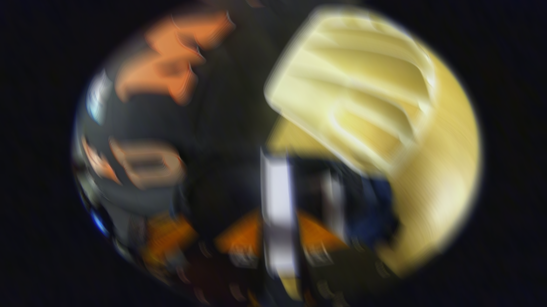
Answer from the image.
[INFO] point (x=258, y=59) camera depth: 327 mm
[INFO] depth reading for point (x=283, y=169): 157 mm
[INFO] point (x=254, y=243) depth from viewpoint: 85 mm
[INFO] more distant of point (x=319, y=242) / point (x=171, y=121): Point (x=171, y=121)
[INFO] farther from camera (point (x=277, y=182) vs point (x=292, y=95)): Point (x=292, y=95)
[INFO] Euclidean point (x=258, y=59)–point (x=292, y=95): 231 mm
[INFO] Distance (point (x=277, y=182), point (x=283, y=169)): 19 mm
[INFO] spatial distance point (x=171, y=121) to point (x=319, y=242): 482 mm
